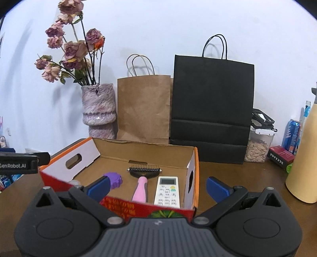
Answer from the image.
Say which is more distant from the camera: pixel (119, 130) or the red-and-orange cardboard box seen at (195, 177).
Pixel (119, 130) is the farther one.
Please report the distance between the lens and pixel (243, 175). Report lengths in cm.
About 37.1 centimeters.
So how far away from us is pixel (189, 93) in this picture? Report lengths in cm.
Pixel (189, 93) sits about 41.0 centimeters away.
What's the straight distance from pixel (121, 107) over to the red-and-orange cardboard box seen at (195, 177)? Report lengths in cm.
approx 39.4 centimeters
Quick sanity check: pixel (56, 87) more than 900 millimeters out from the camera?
No
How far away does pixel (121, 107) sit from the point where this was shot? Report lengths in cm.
It's 53.2 centimeters away.
